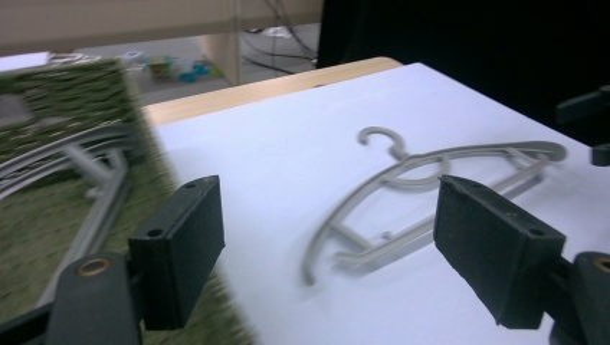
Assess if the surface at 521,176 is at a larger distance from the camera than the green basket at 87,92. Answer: Yes.
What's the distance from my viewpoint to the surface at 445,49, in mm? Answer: 1125 mm.
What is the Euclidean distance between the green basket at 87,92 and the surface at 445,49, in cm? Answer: 115.2 cm.
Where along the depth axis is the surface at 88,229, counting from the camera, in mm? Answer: 270 mm.
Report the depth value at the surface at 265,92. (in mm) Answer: 562 mm.
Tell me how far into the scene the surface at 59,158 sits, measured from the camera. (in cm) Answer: 31.2 cm.
